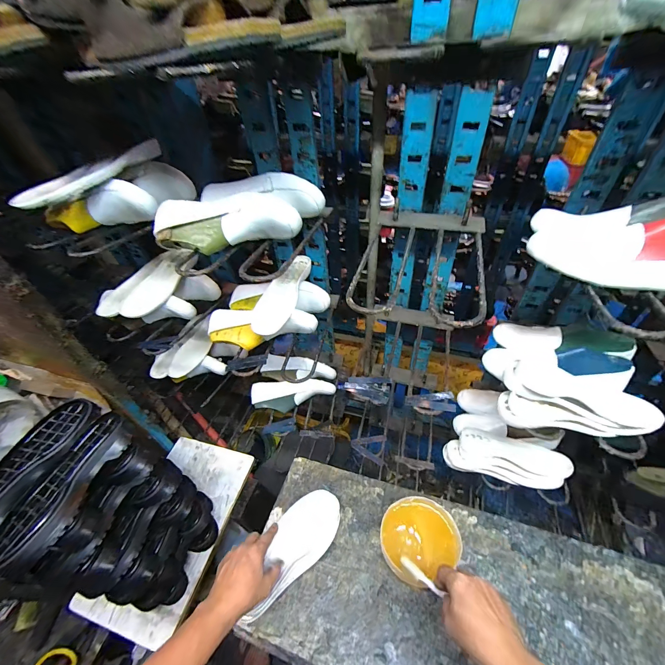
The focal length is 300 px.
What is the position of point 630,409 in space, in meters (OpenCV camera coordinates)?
(0.499, 0.129, 0.507)

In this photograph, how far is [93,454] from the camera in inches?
22.36

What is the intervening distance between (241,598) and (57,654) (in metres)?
0.749

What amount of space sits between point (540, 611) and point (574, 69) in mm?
1240

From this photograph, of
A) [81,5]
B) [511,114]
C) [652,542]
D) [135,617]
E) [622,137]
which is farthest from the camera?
[652,542]

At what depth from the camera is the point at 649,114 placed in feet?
1.420

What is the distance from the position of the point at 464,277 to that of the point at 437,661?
118.8 cm

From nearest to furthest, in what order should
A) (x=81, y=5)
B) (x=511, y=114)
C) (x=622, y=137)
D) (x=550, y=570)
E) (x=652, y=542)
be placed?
(x=81, y=5), (x=622, y=137), (x=550, y=570), (x=511, y=114), (x=652, y=542)

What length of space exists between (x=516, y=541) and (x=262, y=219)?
0.821 meters

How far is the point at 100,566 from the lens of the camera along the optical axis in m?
0.567

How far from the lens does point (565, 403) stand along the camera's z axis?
49.0cm

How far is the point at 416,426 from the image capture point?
1.114m

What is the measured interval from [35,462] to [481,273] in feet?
4.793

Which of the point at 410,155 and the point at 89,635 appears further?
the point at 89,635

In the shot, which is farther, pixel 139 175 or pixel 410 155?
pixel 139 175

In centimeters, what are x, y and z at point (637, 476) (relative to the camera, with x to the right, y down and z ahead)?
(63.5, 30.0, 63.1)

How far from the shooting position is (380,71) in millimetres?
690

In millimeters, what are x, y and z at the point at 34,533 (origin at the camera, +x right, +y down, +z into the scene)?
(-475, 320, 483)

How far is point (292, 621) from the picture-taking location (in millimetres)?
578

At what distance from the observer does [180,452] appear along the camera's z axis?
1.042 meters

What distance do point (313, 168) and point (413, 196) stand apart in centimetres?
21.2

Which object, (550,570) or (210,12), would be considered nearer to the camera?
(210,12)

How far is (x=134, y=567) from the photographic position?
2.040ft
